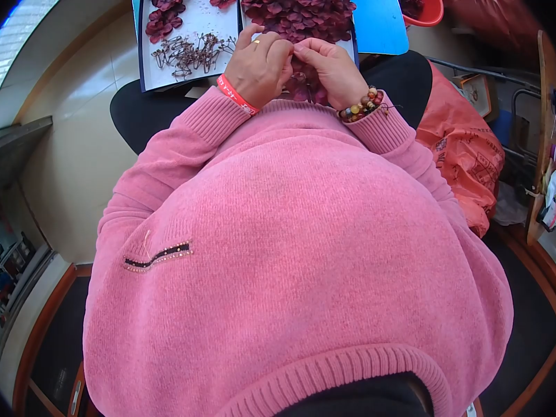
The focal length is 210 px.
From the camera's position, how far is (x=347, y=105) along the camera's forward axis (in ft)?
0.750

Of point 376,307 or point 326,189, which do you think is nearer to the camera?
point 376,307

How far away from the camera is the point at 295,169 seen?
15.2cm

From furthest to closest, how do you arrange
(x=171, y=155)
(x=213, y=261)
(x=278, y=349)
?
(x=171, y=155) → (x=213, y=261) → (x=278, y=349)

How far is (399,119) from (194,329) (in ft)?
0.978

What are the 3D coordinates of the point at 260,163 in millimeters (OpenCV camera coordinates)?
(-13, -33, 154)

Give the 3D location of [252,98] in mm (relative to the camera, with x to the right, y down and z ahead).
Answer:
(-29, -130, 226)

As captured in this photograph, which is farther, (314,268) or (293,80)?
(293,80)

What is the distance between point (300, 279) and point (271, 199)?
0.054m

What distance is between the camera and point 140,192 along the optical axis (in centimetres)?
22.1

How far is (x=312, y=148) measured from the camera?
0.172 metres

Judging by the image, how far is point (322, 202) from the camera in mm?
136

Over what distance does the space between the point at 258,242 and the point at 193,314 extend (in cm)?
5.8

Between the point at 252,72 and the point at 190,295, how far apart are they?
0.708ft

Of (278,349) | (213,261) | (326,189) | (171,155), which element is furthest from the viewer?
(171,155)

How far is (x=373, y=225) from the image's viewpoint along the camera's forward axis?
12.9 cm

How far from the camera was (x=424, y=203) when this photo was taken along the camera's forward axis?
0.139 m

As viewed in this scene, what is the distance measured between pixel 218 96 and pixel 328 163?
6.34 inches

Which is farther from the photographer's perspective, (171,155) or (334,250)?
(171,155)

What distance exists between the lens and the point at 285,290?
0.110 metres

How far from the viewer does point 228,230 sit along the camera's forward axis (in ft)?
0.411

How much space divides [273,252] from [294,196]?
40 mm

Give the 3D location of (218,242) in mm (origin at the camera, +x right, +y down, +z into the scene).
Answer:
(-35, 20, 122)
